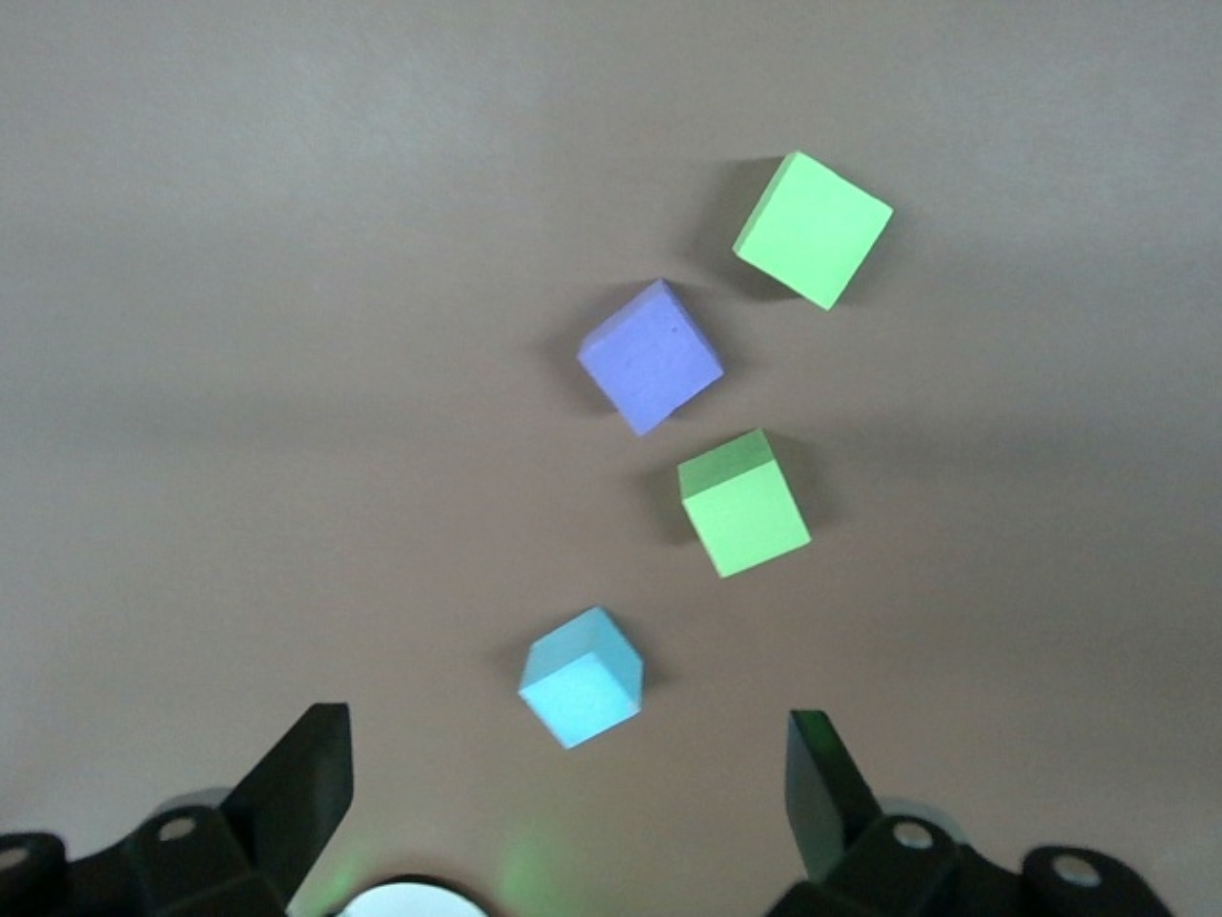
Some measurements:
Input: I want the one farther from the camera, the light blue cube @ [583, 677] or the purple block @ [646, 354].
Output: light blue cube
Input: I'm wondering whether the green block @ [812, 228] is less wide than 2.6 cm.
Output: No.
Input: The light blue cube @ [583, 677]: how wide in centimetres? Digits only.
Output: 8.5
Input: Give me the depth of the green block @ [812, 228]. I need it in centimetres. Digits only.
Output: 39.1
